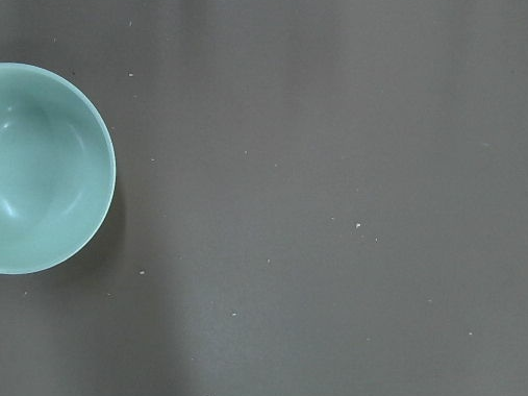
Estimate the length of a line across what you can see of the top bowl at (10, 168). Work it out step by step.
Real span ≈ 13.5 cm
Edges: (10, 64), (10, 273)
Span in pixels = 273 − 64 = 209 px
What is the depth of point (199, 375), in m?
0.374
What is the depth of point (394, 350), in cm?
36.9
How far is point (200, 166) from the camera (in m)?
0.360
